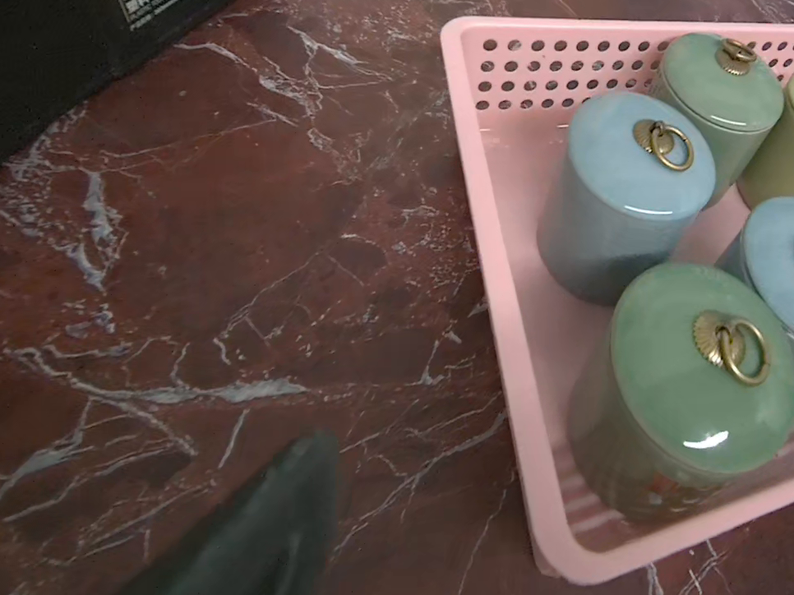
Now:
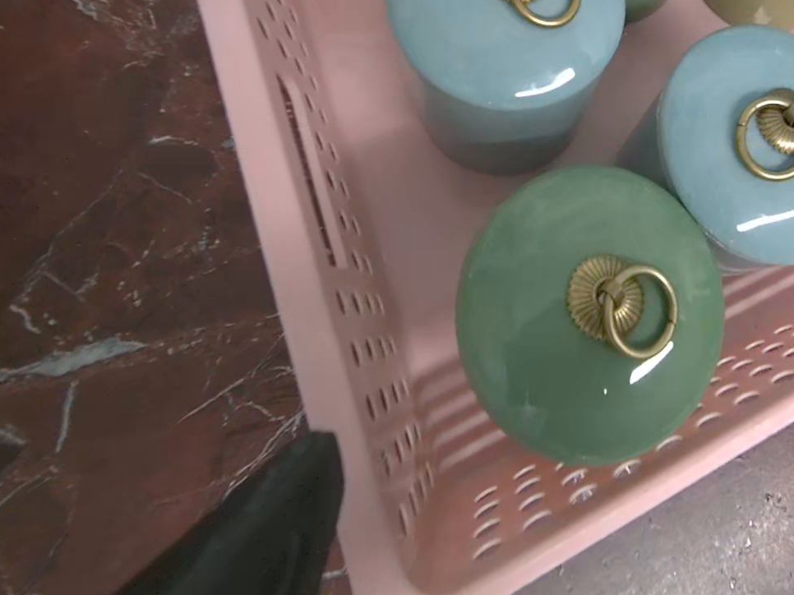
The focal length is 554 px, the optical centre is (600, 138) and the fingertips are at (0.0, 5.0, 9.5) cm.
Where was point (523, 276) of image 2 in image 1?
[658, 318]
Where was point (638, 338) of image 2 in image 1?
[744, 369]
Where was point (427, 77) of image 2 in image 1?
[592, 191]
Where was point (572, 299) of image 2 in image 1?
[697, 334]
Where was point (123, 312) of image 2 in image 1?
[296, 360]
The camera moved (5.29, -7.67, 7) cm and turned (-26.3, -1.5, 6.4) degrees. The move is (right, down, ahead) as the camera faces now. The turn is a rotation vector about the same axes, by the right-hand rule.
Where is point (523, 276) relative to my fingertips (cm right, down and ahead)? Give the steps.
Same point in image 1: (658, 318)
Lens distortion: small
Without the rotation = (658, 318) rotated by (26.3, 1.5, -6.4) degrees = (676, 50)
Shift in y = 50 - 276 = -226 px
Pixels from centre = 50 - 138 = -88 px
Depth = (focal length * move down - pixels from centre * move ahead) / shift = (554 * (-7.67) - (-88) * 7) / (-226) = (-4249.18 - (-616)) / (-226) = -3633.18 / (-226) = 16.1 cm
Right of the camera: about -2.2 cm
Down from the camera: about 3.8 cm
Offset = (right, down, depth) - fingertips = (-2.2, 3.8, 16.1) - (0.0, 5.0, 9.5) = (-2.2, -1.2, 6.6) cm
If I closed now, would that point be between the fingertips? no
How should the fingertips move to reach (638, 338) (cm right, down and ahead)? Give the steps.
Same point in image 1: (744, 369)
Lens distortion: small
Without the rotation = (744, 369) rotated by (26.3, 1.5, -6.4) degrees = (759, 87)
Shift in y = 87 - 338 = -251 px
Pixels from centre = 87 - 138 = -51 px
Depth = (focal length * move down - pixels from centre * move ahead) / shift = (554 * (-7.67) - (-51) * 7) / (-251) = (-4249.18 - (-357)) / (-251) = -3892.18 / (-251) = 15.5 cm
Right of the camera: about 1.1 cm
Down from the camera: about 5.2 cm
Offset = (right, down, depth) - fingertips = (1.1, 5.2, 15.5) - (0.0, 5.0, 9.5) = (1.1, 0.2, 6.0) cm
If I closed now, would that point be between the fingertips? no
